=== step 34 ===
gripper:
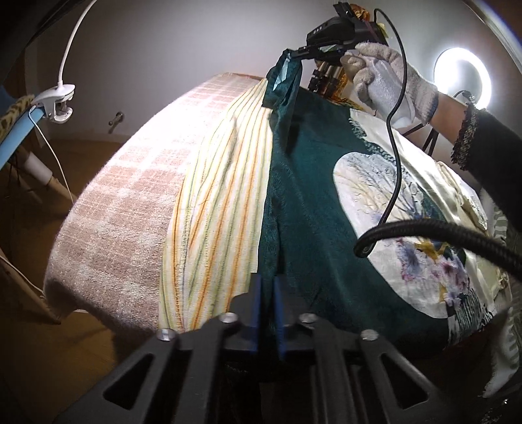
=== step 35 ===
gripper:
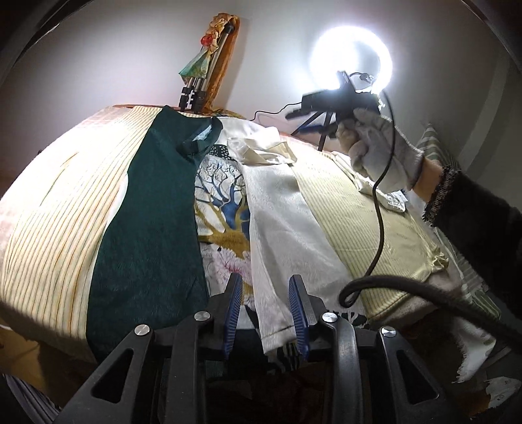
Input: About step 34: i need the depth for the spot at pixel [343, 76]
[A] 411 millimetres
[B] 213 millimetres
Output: A
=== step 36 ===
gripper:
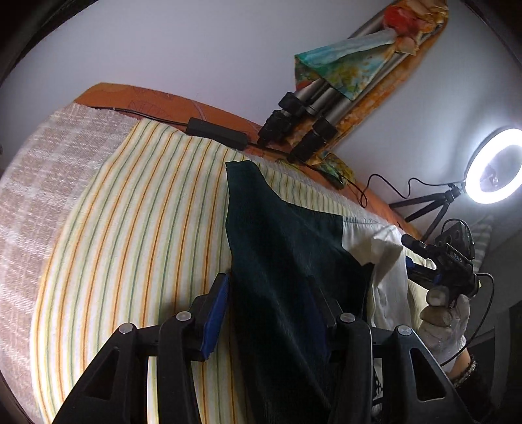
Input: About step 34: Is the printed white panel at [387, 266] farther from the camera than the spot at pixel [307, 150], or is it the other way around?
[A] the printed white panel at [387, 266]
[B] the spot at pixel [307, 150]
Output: B
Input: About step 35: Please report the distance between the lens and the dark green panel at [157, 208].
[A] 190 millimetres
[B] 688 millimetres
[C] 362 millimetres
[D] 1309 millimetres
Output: A
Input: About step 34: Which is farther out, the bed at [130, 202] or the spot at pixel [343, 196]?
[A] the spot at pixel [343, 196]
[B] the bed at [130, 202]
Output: A
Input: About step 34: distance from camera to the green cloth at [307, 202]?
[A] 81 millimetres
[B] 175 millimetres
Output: B
